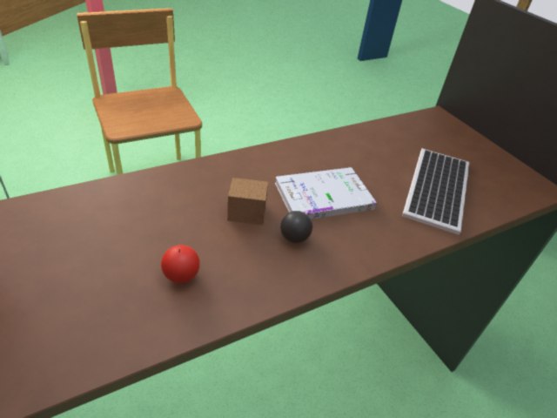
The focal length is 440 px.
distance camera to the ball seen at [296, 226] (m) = 0.869
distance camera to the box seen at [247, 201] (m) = 0.903
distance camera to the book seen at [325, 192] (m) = 1.016
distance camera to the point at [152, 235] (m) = 0.891
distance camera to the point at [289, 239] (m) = 0.885
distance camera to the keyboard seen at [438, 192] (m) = 1.071
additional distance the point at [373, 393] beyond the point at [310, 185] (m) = 0.605
